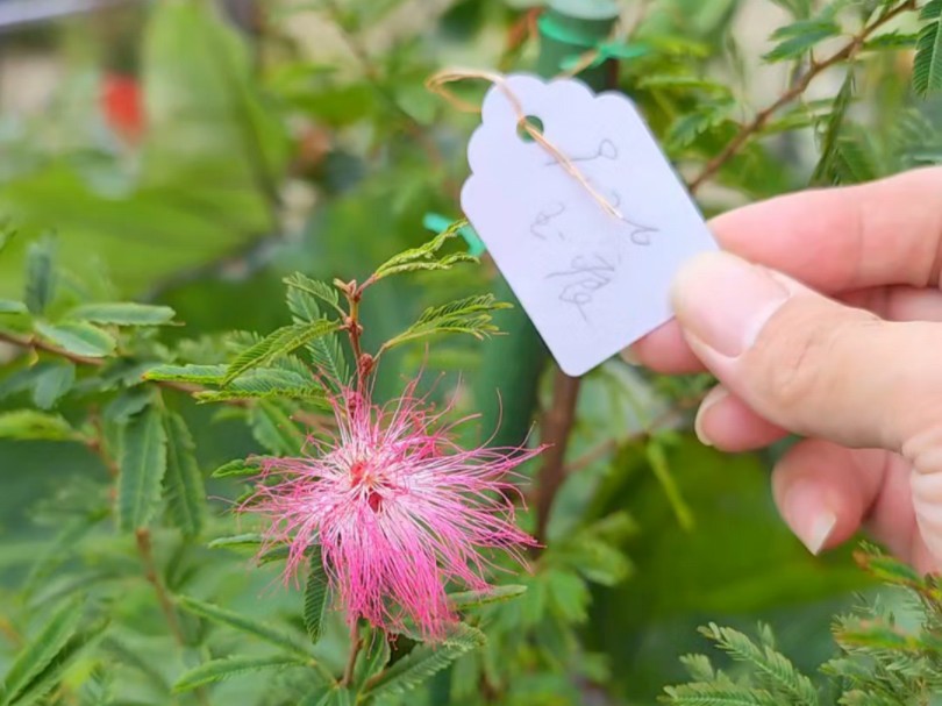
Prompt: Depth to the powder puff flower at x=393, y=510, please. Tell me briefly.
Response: 22.2 centimetres or so.

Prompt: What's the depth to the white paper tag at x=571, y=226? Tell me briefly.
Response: Around 25.8 centimetres.

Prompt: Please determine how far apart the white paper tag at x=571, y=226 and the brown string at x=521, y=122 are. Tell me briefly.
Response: About 2.1 centimetres.

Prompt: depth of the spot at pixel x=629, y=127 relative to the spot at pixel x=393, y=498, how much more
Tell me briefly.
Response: By about 3.6 centimetres.

